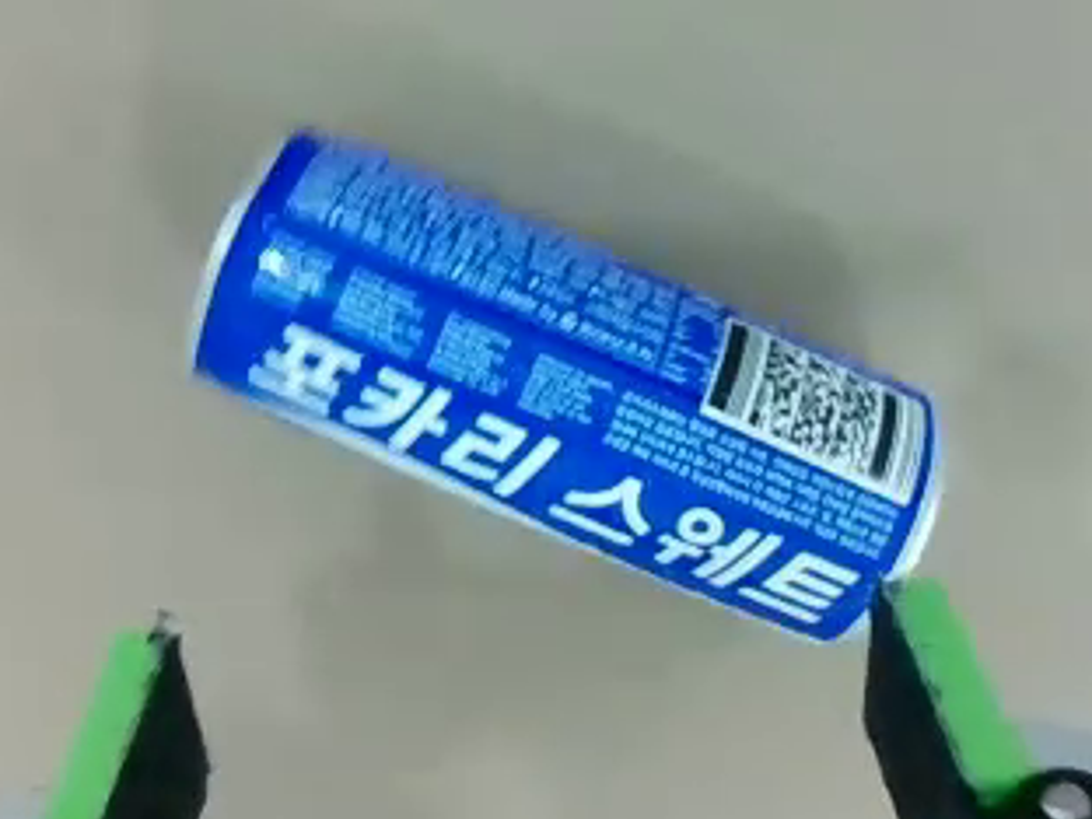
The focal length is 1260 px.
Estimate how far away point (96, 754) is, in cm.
11.8
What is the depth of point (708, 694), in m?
0.26
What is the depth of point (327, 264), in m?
0.20
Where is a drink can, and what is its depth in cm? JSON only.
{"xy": [568, 432], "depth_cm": 20.0}
